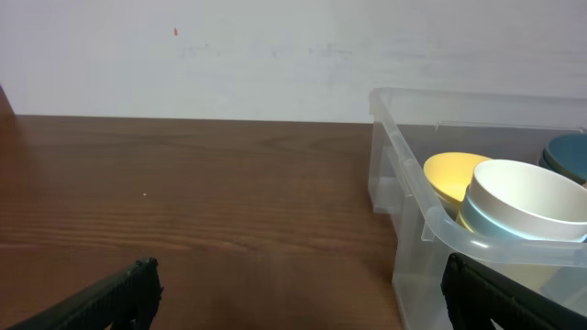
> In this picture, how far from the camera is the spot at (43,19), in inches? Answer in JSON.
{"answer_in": 19.8}
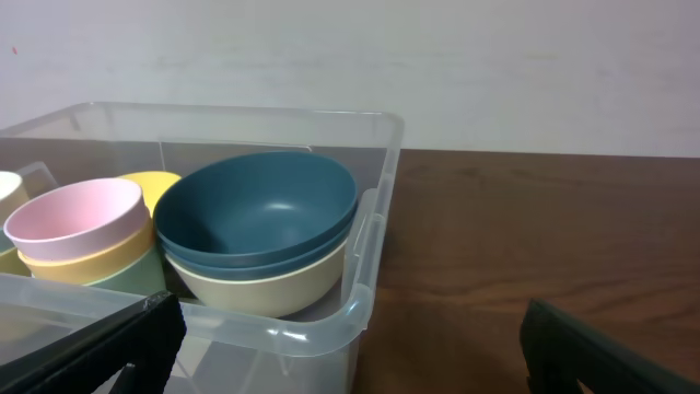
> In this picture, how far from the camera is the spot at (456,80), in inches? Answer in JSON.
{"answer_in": 21.8}
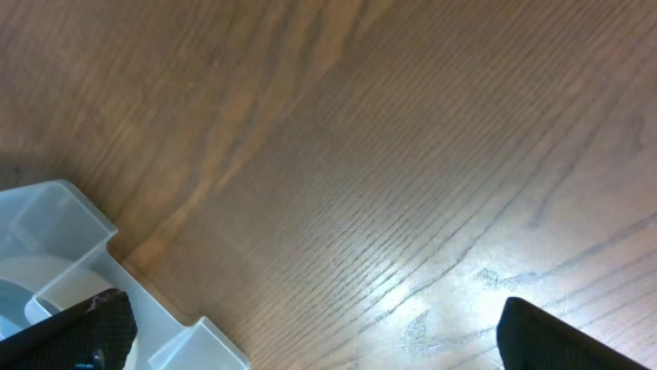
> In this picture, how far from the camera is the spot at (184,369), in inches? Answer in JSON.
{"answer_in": 13.3}
